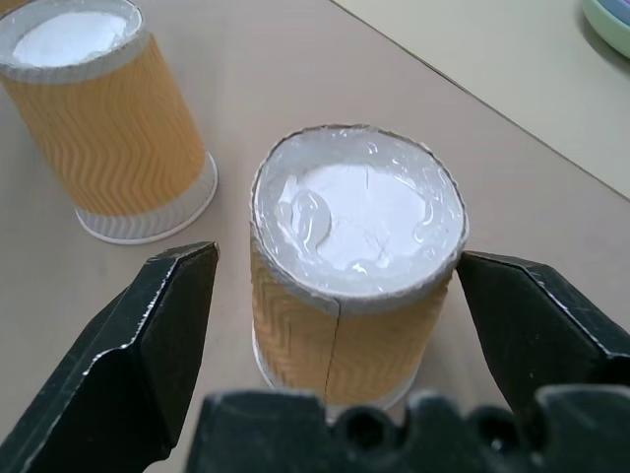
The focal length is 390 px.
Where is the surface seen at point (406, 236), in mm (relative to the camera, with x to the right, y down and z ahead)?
(24, 0, 97)

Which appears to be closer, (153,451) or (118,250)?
(153,451)

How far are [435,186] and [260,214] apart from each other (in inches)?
1.89

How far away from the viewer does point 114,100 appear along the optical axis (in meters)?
0.147

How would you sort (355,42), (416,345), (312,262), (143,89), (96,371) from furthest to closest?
(355,42)
(143,89)
(416,345)
(312,262)
(96,371)

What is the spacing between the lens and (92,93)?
141 mm

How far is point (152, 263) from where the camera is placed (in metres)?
0.076

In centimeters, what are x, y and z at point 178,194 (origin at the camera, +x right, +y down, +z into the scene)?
(-6.5, -2.0, 19.1)

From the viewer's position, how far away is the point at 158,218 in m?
0.190

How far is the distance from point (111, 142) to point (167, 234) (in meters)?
0.056

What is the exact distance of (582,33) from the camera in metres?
0.335

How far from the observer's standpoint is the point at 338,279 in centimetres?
8.9

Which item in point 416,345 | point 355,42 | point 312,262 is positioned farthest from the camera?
point 355,42

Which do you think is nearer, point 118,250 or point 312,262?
point 312,262

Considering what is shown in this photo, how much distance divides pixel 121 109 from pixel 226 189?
0.076m

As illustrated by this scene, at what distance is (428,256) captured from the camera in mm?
93

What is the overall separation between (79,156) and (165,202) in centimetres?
4.3

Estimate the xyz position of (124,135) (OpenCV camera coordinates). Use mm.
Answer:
(-75, -41, 157)

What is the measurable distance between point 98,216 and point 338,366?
5.43 inches

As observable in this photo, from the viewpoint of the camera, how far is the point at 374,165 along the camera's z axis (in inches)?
4.40

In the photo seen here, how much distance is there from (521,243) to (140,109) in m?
0.191

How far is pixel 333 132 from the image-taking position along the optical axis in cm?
11.0

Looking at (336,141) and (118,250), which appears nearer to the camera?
(336,141)
